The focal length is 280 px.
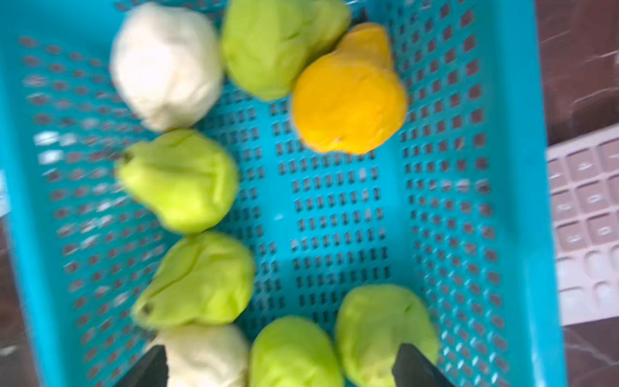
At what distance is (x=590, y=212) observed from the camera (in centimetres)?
21.3

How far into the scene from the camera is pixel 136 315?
0.157 meters

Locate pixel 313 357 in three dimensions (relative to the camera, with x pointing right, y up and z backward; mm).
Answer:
(2, -101, -187)

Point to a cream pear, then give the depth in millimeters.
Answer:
(202,377), 187 millimeters

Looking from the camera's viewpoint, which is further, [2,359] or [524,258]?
[2,359]

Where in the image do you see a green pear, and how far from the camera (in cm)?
[287,385], 17.8 cm

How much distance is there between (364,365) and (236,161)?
0.168m

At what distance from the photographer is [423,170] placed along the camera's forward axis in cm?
19.7

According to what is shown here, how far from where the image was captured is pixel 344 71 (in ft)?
0.550

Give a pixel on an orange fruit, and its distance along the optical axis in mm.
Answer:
[347, 97], 168 mm

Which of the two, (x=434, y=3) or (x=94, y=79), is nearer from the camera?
(x=434, y=3)

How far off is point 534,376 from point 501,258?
0.048 m

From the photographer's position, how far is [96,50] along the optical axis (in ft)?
0.620

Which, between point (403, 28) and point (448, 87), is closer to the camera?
point (448, 87)

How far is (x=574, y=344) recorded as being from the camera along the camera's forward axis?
0.238 meters

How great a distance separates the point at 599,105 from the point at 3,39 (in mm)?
383

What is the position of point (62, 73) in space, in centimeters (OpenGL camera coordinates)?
(-15.9, 7.2, -16.8)

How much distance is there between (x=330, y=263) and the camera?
241 mm

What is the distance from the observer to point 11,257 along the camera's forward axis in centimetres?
25.7

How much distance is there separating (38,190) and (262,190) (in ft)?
0.479
